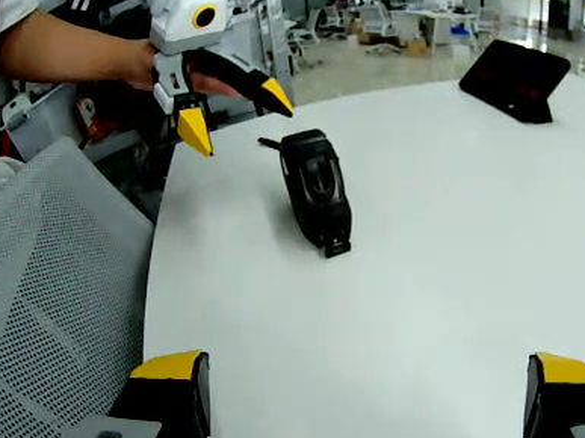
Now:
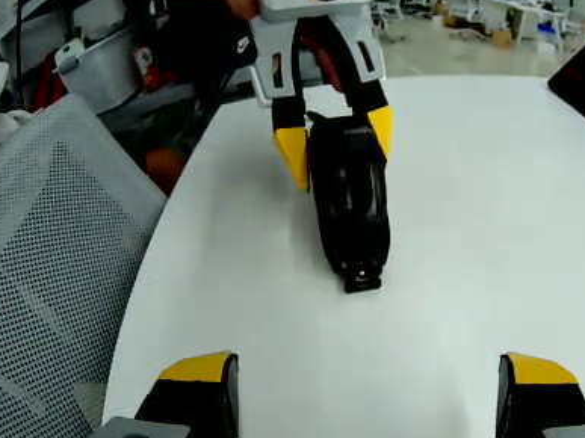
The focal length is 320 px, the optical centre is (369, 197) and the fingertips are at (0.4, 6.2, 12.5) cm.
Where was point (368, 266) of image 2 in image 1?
[339, 235]
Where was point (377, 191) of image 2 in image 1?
[337, 179]
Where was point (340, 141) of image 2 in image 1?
[305, 147]
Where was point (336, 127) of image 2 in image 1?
[299, 140]
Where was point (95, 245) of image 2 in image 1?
[100, 271]
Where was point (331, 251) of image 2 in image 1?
[308, 229]
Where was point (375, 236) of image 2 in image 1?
[340, 213]
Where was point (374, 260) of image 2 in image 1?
[342, 230]
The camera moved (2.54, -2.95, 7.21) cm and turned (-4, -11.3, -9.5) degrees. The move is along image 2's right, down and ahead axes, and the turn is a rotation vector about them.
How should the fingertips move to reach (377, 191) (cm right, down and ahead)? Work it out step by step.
In image 1: (337, 179)
Lens distortion: small
With the camera's turn undone = (337, 179) rotated by (4, 11.3, 9.5) degrees = (405, 157)
Disparity in y = 157 - 191 = -34 px
Pixels from centre = 157 - 197 = -40 px
Depth = (focal length * move down - pixels from centre * move ahead) / disparity = (320 * (-2.95) - (-40) * 7.21) / (-34) = (-944 - (-288.4)) / (-34) = -655.6 / (-34) = 19.3 cm
Right of the camera = (x - centre x) * depth / focal length = (377 - 369) * 19.3 / 320 = 0.5 cm
Down from the camera = (y - centre y) * depth / focal length = (191 - 197) * 19.3 / 320 = -0.4 cm
From the fingertips = (right, down, depth) - fingertips = (0.5, -0.4, 19.3) - (0.4, 6.2, 12.5) = (0.1, -6.6, 6.8) cm
If I closed now, would that point be between the fingertips? no
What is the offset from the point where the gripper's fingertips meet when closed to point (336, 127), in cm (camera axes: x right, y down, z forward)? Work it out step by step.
In image 1: (299, 140)
Lens distortion: small
With the camera's turn undone = (299, 140) rotated by (4, 11.3, 9.5) degrees = (374, 112)
Disparity in x = 374 - 336 = 38 px
Pixels from centre = 374 - 369 = 5 px
Depth = (focal length * move right - pixels from centre * move ahead) / disparity = (320 * 2.54 - 5 * 7.21) / 38 = (812.8 - 36.05) / 38 = 776.75 / 38 = 20.4 cm
Right of the camera = (x - centre x) * depth / focal length = (336 - 369) * 20.4 / 320 = -2.1 cm
Down from the camera = (y - centre y) * depth / focal length = (127 - 197) * 20.4 / 320 = -4.5 cm
From the fingertips = (right, down, depth) - fingertips = (-2.1, -4.5, 20.4) - (0.4, 6.2, 12.5) = (-2.5, -10.7, 7.9) cm
If I closed now, would that point be between the fingertips? no
